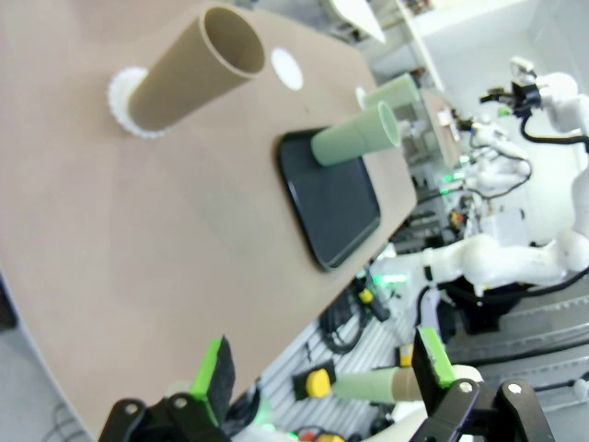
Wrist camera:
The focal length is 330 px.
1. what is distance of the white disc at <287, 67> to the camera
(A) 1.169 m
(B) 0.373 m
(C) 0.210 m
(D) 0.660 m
D
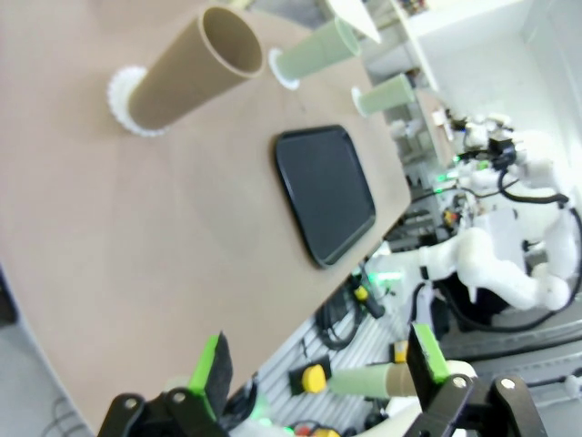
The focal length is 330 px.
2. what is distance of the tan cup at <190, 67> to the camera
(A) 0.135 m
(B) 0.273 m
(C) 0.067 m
B
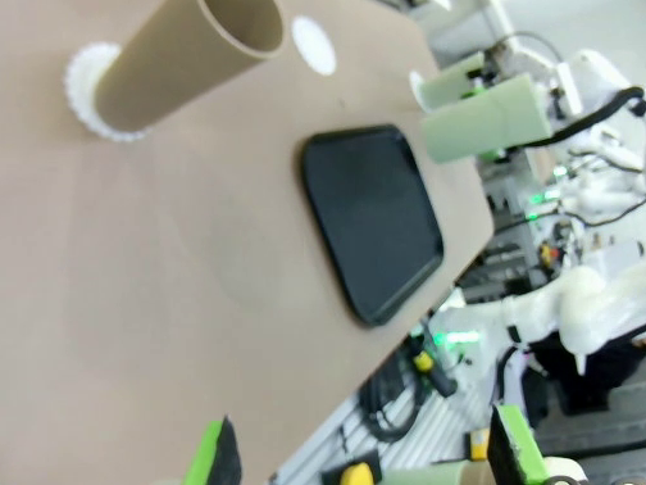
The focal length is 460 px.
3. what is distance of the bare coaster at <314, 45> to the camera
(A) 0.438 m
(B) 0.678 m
B
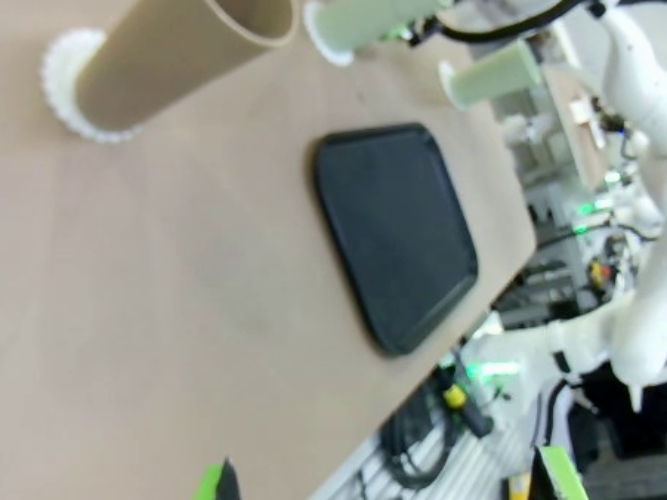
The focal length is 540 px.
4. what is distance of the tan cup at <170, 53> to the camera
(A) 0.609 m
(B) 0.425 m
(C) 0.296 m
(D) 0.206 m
C
